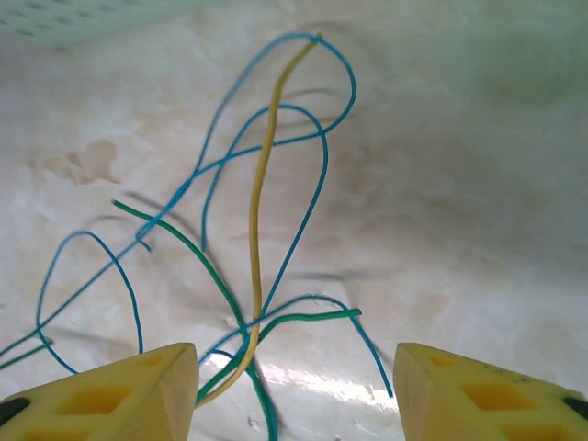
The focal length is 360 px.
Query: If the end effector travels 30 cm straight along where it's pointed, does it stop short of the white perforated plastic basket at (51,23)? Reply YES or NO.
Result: NO.
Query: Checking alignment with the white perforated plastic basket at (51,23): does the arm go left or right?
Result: In the photo, the white perforated plastic basket at (51,23) is found to the left of the gripper.
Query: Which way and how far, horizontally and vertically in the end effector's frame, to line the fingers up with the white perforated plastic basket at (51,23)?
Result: The sideways and vertical offset from the gripper's axis to the white perforated plastic basket at (51,23) is 12.9 cm to the left and 8.6 cm up.
